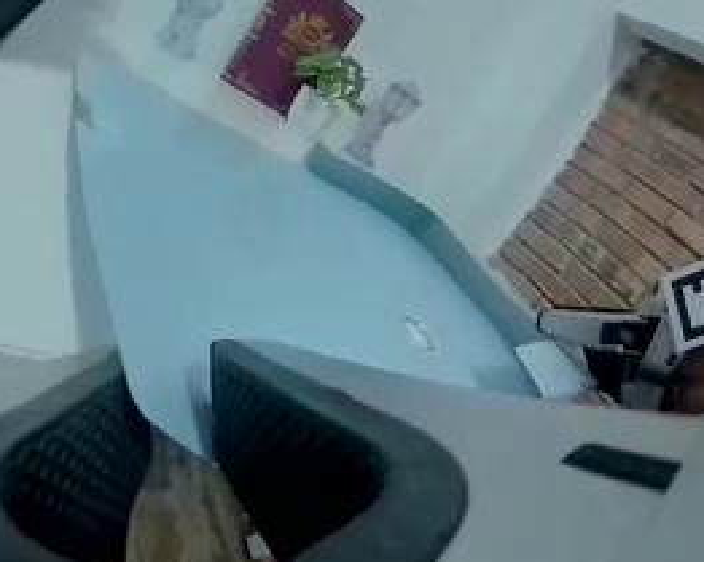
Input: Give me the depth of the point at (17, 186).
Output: 11.4 centimeters.
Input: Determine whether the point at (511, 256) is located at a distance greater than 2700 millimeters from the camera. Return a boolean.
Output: False
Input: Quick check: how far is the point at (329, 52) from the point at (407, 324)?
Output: Roughly 47.0 centimeters.
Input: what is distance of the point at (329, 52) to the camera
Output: That's 57.6 centimeters.
